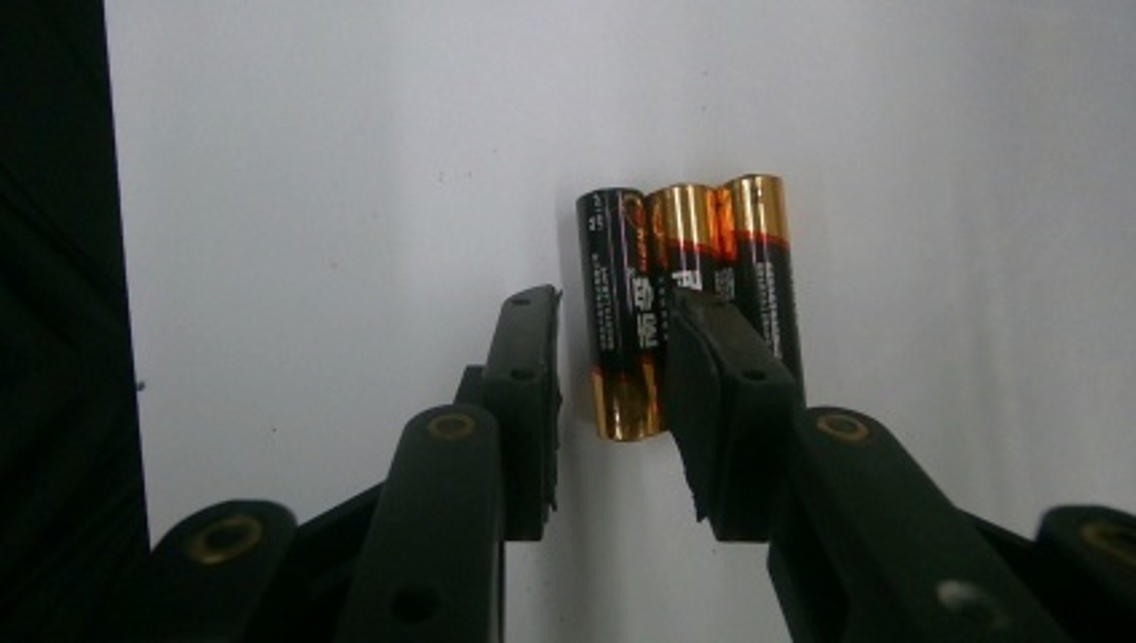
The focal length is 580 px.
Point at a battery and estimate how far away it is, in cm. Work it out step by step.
Location: (617, 242)
Edge pixels: (614, 188), (636, 438)
Size in pixels = √((636 - 614)² + (438 - 188)²) = 251 px
Actual size ≈ 5.0 cm
Depth = focal length · actual size / size in pixels = 580 · 5.0 / 251 = 11.6 cm
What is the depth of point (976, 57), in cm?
12.9
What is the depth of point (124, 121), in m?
0.128
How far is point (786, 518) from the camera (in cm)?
7.0
